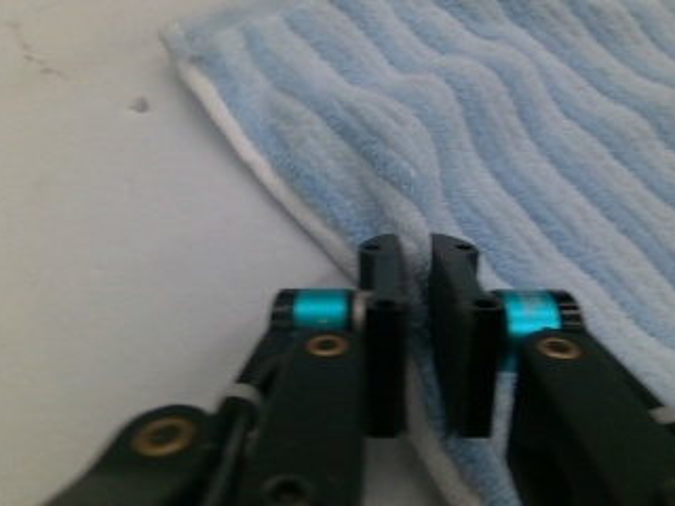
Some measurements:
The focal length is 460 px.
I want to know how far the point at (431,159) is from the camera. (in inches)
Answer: 4.6 inches.
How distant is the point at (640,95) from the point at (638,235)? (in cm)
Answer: 7.2 centimetres.
